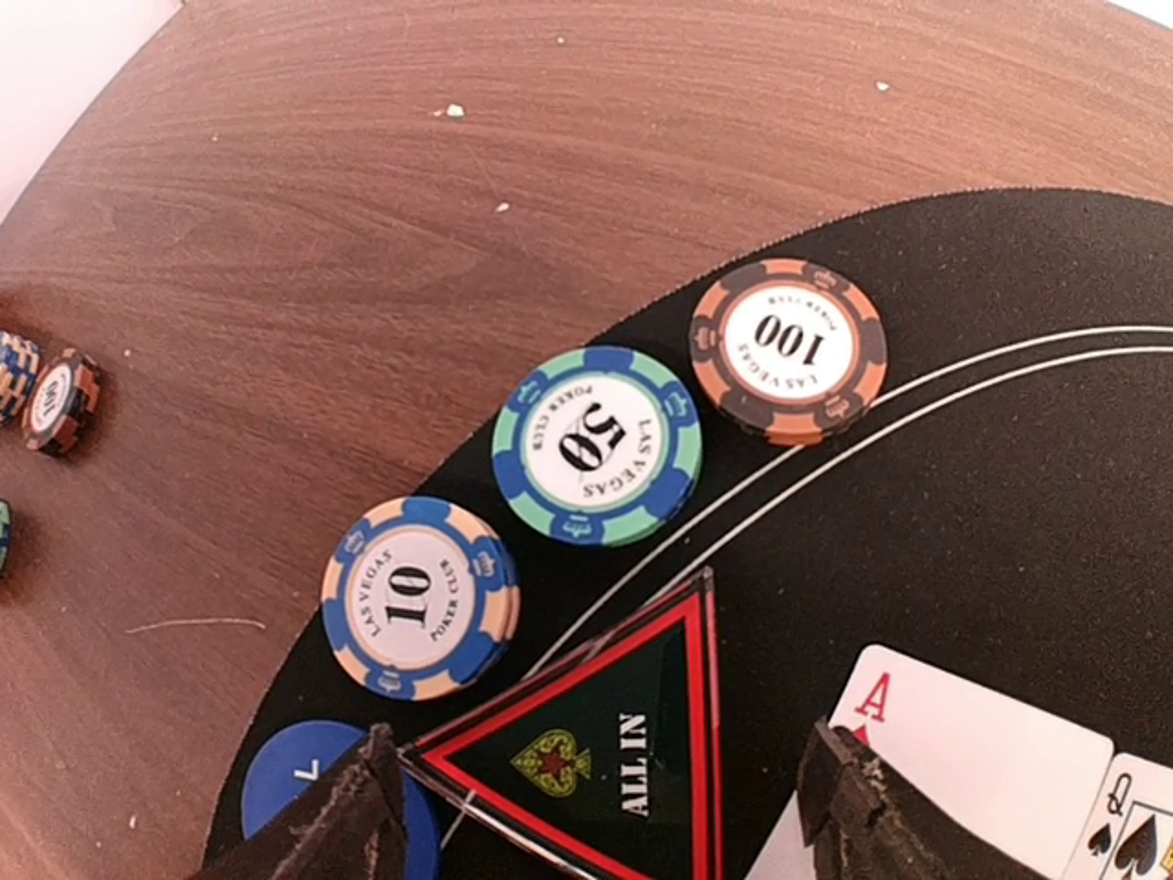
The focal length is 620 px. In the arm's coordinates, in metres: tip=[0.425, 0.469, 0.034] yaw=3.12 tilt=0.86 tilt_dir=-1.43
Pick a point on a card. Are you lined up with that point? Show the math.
Card: at (1016, 770)
Going straight down, the gripper lands at: (613, 763)
Offset right in the image: about 0.077 m
Offset up in the image: about -0.011 m
Image right, in the arm's axes = (cos(yaw), sin(yaw)) = (cos(3.12), sin(3.12)) = (-1.000, 0.022)
Image up, in the arm's axes = (-sin(yaw), cos(yaw)) = (-0.022, -1.000)
Move = offset right * image right + offset up * image up = 0.077 * (-1.000, 0.022) + (-0.011) * (-0.022, -1.000) = (-0.077, 0.013) m
Target = tip + move = (0.425, 0.469) + (-0.077, 0.013) = (0.348, 0.482) m
Distance to move = sqrt((-0.077)^2 + 0.013^2) = 0.078 m
Lined up (within 0.02 m)? 0.078 >= 0.02, so no
